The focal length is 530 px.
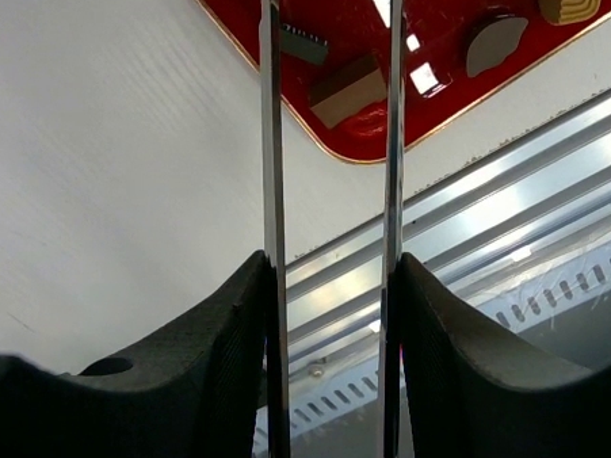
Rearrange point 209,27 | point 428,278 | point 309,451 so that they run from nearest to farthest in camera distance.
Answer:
point 428,278
point 209,27
point 309,451

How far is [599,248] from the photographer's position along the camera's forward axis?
306 millimetres

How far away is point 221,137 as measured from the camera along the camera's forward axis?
0.26 metres

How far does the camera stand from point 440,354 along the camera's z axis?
0.08 m

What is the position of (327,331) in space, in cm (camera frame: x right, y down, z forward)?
(1.4, 6.4, 33.9)

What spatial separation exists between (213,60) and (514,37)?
0.14 metres

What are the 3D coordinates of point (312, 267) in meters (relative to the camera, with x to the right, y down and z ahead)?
(0.004, 0.022, 0.311)

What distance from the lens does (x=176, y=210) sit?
0.944 ft

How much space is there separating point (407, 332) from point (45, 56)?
0.697ft

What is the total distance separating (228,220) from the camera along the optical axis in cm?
29.2

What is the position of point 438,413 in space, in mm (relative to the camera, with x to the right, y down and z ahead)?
(20, 27, 78)

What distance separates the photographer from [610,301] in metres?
0.33

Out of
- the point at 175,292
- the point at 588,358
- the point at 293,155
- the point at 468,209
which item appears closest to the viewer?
the point at 293,155

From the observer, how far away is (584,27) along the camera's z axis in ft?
0.70

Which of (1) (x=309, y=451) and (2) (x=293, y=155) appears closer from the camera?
(2) (x=293, y=155)

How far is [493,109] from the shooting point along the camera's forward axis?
0.26m

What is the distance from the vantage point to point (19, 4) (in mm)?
228

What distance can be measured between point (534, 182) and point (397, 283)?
0.619ft

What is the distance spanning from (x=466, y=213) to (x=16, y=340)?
279 mm

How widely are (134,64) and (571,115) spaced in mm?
214

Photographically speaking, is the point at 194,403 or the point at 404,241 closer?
the point at 194,403

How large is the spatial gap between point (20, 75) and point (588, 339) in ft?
1.20

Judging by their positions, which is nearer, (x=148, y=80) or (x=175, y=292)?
(x=148, y=80)
